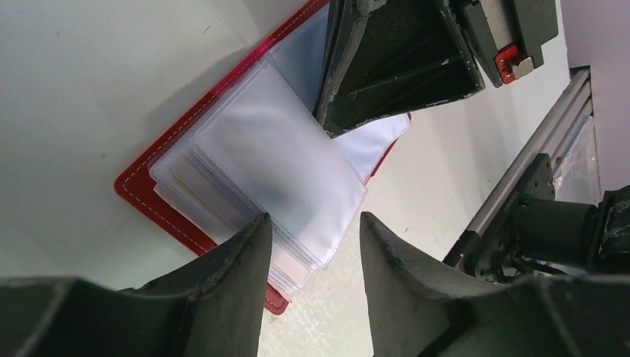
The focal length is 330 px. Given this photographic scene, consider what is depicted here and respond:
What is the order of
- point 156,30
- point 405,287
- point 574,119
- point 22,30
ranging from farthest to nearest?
point 574,119
point 156,30
point 22,30
point 405,287

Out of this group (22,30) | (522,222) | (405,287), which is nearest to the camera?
(405,287)

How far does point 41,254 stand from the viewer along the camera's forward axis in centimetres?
11.6

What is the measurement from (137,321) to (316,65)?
0.498 ft

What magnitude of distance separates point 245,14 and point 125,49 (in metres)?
0.058

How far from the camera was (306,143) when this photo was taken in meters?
0.162

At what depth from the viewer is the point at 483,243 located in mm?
302

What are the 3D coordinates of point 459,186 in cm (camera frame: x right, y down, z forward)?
(12.7, 0.7, 28.5)

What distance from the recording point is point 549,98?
400 mm

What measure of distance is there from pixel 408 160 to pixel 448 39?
126 mm

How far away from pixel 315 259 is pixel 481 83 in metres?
0.110

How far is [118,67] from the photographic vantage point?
0.127 m

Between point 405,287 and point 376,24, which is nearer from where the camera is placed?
point 405,287

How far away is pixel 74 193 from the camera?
12.1cm

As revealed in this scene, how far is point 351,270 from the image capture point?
21.0 centimetres

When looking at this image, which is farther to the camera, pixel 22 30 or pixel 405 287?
pixel 22 30

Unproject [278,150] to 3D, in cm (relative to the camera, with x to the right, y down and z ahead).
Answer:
(-1.7, -1.3, 15.2)

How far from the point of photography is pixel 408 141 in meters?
0.238

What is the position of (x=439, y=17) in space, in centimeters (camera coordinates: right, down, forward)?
(4.5, -5.8, 11.8)

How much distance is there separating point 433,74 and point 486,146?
8.05 inches

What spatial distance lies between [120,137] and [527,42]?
15.2 centimetres

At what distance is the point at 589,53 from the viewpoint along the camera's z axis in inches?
18.60

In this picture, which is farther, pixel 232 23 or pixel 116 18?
pixel 232 23
